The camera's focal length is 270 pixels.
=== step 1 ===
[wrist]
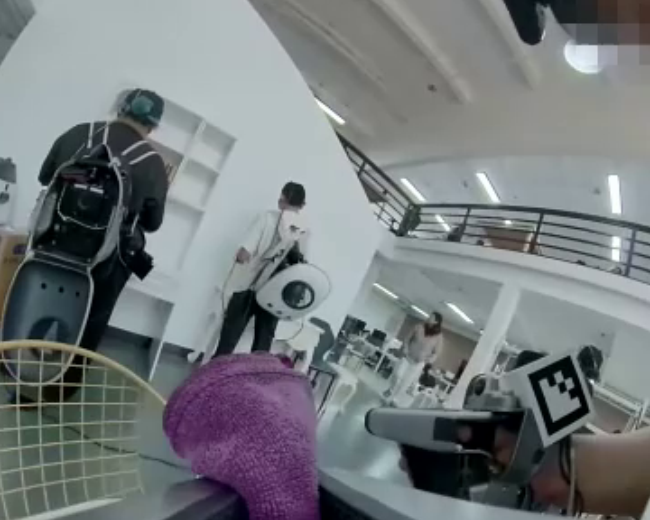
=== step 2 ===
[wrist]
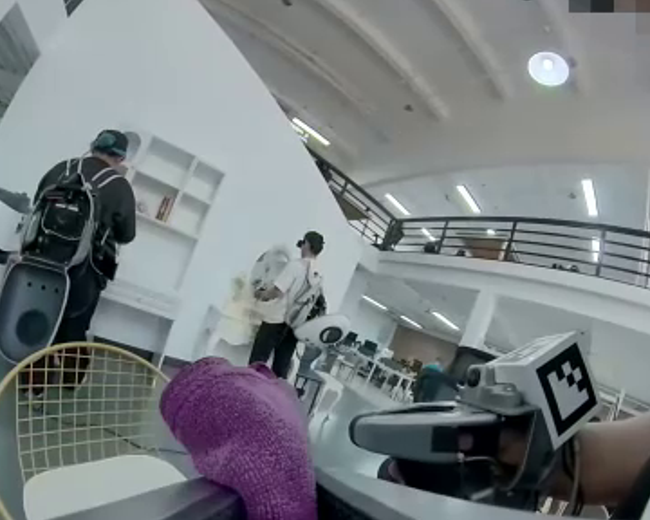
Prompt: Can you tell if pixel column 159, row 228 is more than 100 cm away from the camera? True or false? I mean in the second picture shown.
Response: true

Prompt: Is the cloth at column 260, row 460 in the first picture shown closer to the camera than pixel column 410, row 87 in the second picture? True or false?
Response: true

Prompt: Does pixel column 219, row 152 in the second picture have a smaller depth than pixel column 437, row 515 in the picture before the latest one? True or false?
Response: false

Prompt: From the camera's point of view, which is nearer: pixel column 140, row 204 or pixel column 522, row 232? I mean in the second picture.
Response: pixel column 140, row 204

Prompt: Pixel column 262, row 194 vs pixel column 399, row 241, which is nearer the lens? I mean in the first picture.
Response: pixel column 262, row 194

